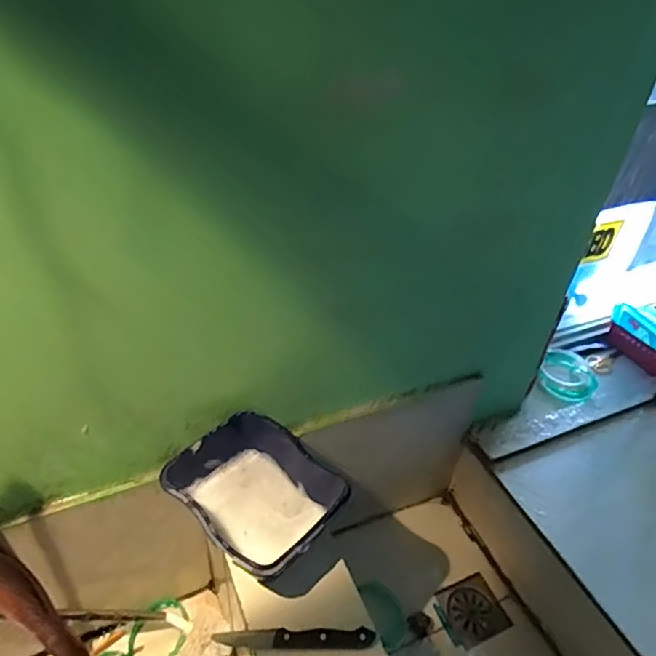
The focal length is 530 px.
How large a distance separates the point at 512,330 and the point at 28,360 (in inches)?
28.88

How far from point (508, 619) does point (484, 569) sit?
3.78 inches

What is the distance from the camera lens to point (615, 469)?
1.010m

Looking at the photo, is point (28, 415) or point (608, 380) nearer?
point (28, 415)

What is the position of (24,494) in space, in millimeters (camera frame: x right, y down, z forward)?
(-393, 216, 689)

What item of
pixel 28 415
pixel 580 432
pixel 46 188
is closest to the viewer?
pixel 46 188

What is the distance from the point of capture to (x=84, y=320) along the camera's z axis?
1.871 ft

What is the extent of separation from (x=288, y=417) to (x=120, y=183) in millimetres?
434

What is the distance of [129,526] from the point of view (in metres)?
0.901

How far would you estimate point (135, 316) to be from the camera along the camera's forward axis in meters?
0.594

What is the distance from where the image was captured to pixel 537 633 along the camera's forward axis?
0.977 m

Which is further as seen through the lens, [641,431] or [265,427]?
[641,431]

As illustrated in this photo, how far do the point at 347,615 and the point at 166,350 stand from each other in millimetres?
380

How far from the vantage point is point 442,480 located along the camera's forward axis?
118.1cm

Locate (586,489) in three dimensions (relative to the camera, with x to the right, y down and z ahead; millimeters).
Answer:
(473, 295, 975)

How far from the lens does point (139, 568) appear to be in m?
0.959

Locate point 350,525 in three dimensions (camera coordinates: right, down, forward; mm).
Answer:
(43, 382, 1029)

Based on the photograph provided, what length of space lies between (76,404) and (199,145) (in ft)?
1.089

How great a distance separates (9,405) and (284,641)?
15.98 inches

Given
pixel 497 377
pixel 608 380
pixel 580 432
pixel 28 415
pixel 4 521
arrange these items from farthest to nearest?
pixel 608 380
pixel 580 432
pixel 497 377
pixel 4 521
pixel 28 415

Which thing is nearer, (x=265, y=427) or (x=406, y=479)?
(x=265, y=427)

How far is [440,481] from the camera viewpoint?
3.880 ft

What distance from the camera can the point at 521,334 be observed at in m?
0.946
